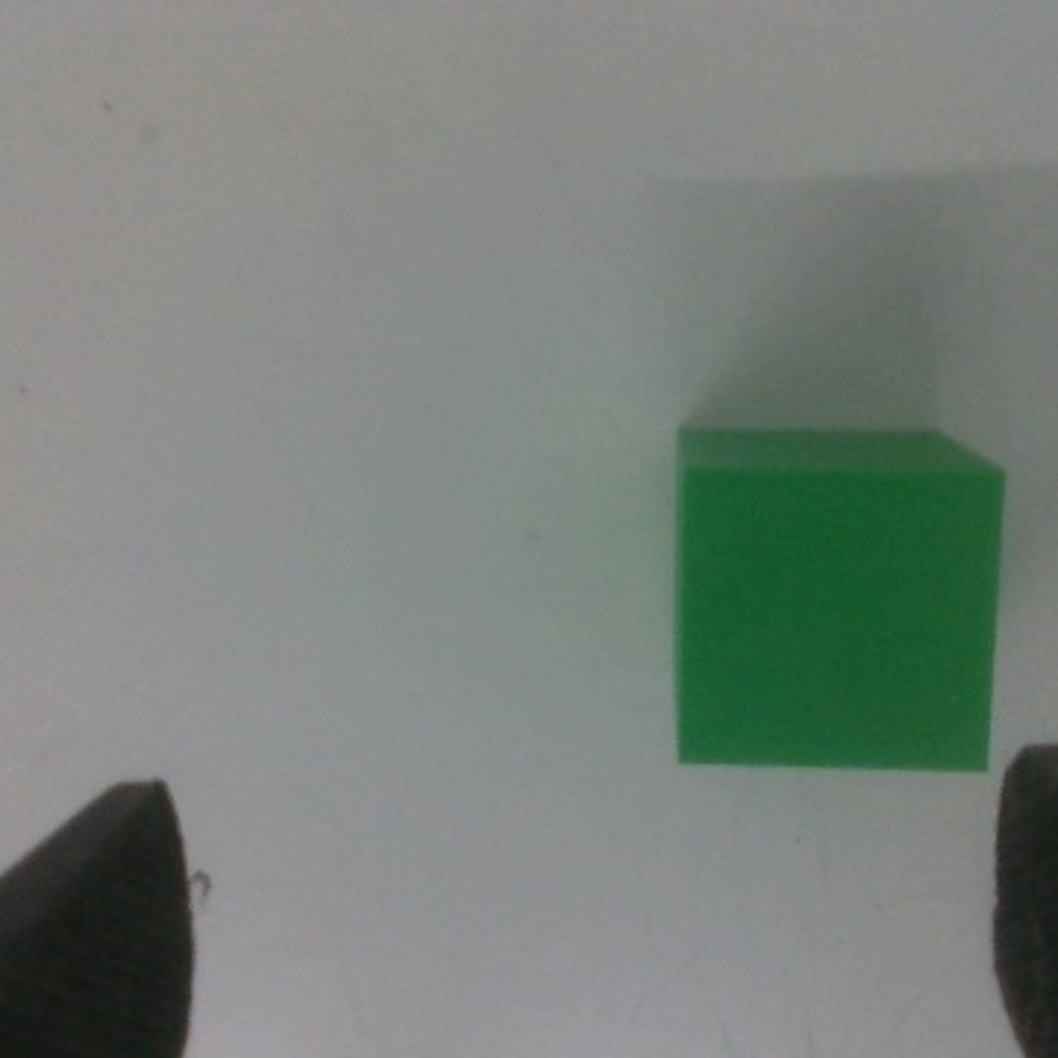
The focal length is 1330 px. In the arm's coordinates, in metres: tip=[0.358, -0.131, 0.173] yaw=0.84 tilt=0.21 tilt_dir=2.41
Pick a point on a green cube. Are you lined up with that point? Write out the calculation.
Green cube: pixel (839, 524)
Where the gripper would land: (584, 576)
Gap right in the image ≈ 0.038 m
Gap up in the image ≈ 0.017 m
Image right, in the arm's axes = (cos(yaw), sin(yaw)) = (cos(0.84), sin(0.84)) = (0.667, 0.745)
Image up, in the arm's axes = (-sin(yaw), cos(yaw)) = (-0.745, 0.667)
Move = gap right × image right + gap up × image up = 0.038 × (0.667, 0.745) + 0.017 × (-0.745, 0.667) = (0.013, 0.040) m
Target = tip + move = (0.358, -0.131) + (0.013, 0.040) = (0.371, -0.091) m
Length of the move = √(0.013² + 0.040²) = 0.042 m
Lined up (within 0.02 m)? 0.042 ≥ 0.02, so no
